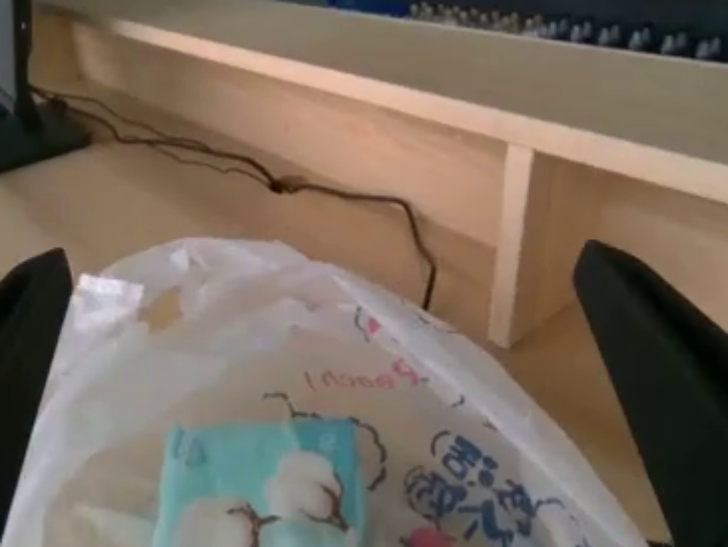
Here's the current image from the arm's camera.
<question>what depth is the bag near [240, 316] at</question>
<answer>Depth: 33.6 centimetres.</answer>
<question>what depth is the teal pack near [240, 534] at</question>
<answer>Depth: 28.8 centimetres.</answer>
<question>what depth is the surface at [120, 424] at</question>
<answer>Depth: 30.3 centimetres.</answer>
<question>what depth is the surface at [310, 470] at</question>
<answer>Depth: 32.1 centimetres.</answer>
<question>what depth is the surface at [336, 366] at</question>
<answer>Depth: 35.9 centimetres.</answer>
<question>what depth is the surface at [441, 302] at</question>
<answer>Depth: 56.1 centimetres.</answer>
